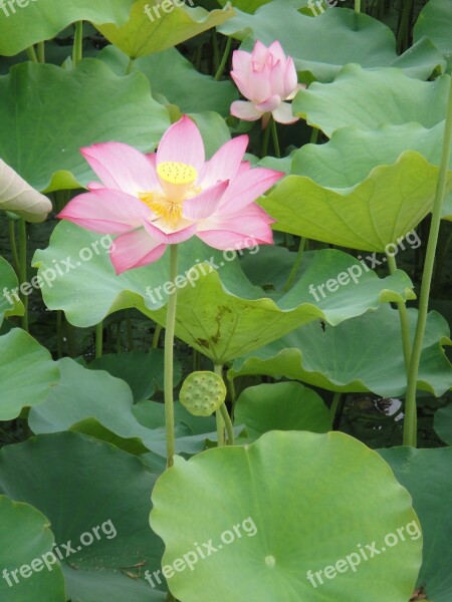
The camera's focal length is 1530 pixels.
Tell me the distance from the camera to the lotus plant at <173, 210>.
Options: 0.4 metres | 0.8 metres | 0.2 metres | 1.7 metres
-> 1.7 metres
Tell me the distance from the camera to the flower stem at <170, 355>.
Options: 3.1 metres | 1.8 metres
-> 1.8 metres
Tell me the distance from the camera to the pale green pod with holes.
Options: 1.8 metres | 0.9 metres
-> 1.8 metres
Tell me the distance from the camera to the green lotus leaf at <211, 294>.
Options: 0.9 metres | 1.9 metres | 0.5 metres
-> 1.9 metres
To pick up the lotus plant at <173, 210>, how wide is it across? Round it.
-> 0.2 metres.
How big is the green lotus leaf at <211, 294> along its longest side? Round it.
-> 0.5 metres.
Would the pale green pod with holes go between two walls 0.027 metres apart?
Options: Yes | No
-> No
